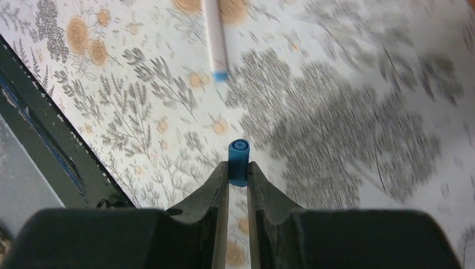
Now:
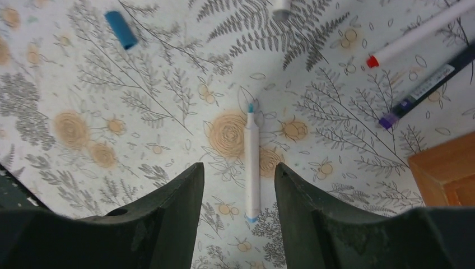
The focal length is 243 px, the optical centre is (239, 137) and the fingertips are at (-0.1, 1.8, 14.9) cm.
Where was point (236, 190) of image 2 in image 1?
[203, 52]
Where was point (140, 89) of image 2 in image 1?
out of view
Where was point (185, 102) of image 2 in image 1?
out of view
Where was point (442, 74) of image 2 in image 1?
out of view
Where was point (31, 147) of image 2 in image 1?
[56, 63]
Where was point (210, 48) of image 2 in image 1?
out of view
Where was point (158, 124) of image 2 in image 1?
[132, 1]
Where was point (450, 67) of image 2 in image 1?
out of view
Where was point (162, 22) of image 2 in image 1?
out of view
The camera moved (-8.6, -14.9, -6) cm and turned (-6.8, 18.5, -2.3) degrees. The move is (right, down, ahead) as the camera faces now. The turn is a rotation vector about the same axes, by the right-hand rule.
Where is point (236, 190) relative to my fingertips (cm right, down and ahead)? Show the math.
Match in image 1: (203, 52)
Lens distortion: small
With the camera's turn undone = (203, 52) rotated by (6.8, -18.5, 2.3) degrees = (116, 3)
Shift in y = 3 - 190 = -187 px
Pixels from centre = 3 - 137 = -134 px
Depth = (focal length · move down - pixels from centre · move ahead) / shift = (243 · (-14.9) - (-134) · (-6)) / (-187) = (-3620.7 - 804) / (-187) = -4424.7 / (-187) = 23.7 cm
Right of the camera = (x - centre x) · depth / focal length = (236 - 239) · 23.7 / 243 = -0.3 cm
Down from the camera = (y - centre y) · depth / focal length = (190 - 137) · 23.7 / 243 = 5.2 cm
From the fingertips = (right, down, depth) - fingertips = (-0.3, 5.2, 23.7) - (-0.1, 1.8, 14.9) = (-0.2, 3.4, 8.8) cm
Between the fingers? no
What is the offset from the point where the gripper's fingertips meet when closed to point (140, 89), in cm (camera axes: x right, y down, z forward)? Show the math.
Match in image 1: out of view, so can't triangulate
Depth ≈ 22.4 cm
Right of the camera = (x - centre x) · depth / focal length = (140 - 239) · 22.4 / 243 = -9.1 cm
Down from the camera = (y - centre y) · depth / focal length = (89 - 137) · 22.4 / 243 = -4.4 cm
From the fingertips = (right, down, depth) - fingertips = (-9.1, -4.4, 22.4) - (-0.1, 1.8, 14.9) = (-9.0, -6.2, 7.5) cm
Between the fingers? no
